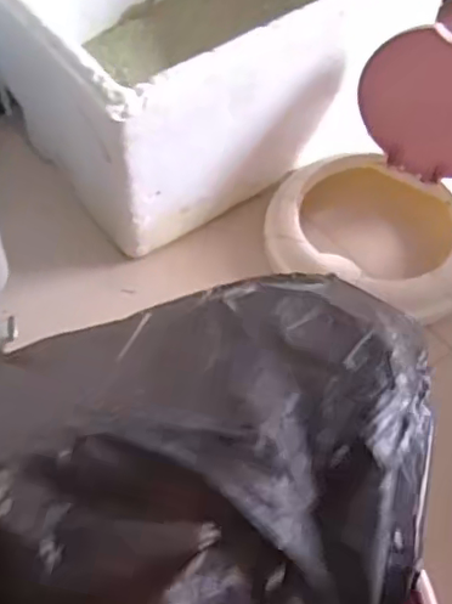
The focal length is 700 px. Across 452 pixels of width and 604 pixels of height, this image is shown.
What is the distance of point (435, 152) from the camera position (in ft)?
2.673

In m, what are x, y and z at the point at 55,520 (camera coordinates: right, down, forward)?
(-0.060, 0.077, 0.247)

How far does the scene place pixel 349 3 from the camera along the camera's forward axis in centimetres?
71.6

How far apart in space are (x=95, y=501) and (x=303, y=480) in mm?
80

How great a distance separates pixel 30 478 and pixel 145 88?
464 mm

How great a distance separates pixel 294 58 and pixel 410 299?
0.920ft

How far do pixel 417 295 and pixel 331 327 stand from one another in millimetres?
440

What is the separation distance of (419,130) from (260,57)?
22.4cm

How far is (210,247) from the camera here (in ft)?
2.729

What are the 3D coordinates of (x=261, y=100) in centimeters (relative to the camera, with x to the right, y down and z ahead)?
(3.8, -21.3, 73.4)

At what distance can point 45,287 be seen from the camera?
778mm

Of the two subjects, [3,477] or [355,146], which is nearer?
[3,477]

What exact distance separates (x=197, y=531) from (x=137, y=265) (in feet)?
1.966

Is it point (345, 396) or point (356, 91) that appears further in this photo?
point (356, 91)

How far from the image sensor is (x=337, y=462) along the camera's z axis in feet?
1.031

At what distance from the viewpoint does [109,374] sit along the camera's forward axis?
36.0 cm

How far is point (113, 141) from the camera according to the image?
650 mm

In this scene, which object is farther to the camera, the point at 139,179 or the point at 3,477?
the point at 139,179

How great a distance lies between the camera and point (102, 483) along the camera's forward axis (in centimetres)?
25.4

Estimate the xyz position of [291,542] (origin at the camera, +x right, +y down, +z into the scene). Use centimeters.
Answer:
(2.2, 8.1, 24.3)

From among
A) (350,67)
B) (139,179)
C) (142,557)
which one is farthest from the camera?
(350,67)

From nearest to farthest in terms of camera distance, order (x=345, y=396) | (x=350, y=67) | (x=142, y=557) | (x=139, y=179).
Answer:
1. (x=142, y=557)
2. (x=345, y=396)
3. (x=139, y=179)
4. (x=350, y=67)

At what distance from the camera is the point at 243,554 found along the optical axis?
0.249 metres
